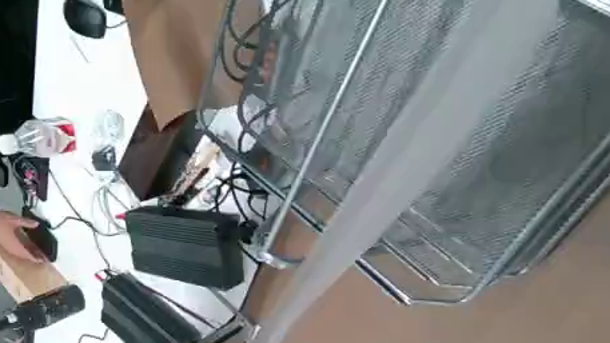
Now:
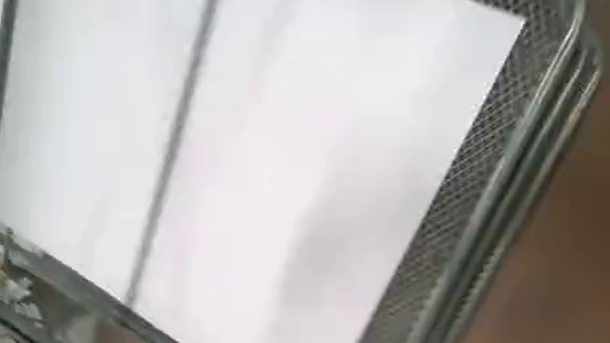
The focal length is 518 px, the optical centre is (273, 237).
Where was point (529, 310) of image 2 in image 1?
[609, 238]
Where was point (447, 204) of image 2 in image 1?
[559, 166]
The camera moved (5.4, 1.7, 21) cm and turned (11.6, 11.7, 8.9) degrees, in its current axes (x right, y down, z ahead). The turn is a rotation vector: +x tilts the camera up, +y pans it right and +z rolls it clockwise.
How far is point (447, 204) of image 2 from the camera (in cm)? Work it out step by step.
Match in image 1: (559, 166)
Lens distortion: small
With the camera's turn undone = (559, 166) rotated by (-11.6, -11.7, -8.9) degrees = (426, 241)
Parallax in y = 241 − 204 = 37 px
Pixels from centre = 241 − 237 = 4 px
Depth = (focal length × move down − pixels from centre × move ahead) ÷ parallax = (518 × 1.7 − 4 × 21) ÷ 37 = (880.6 − 84) ÷ 37 = 796.6 ÷ 37 = 21.5 cm
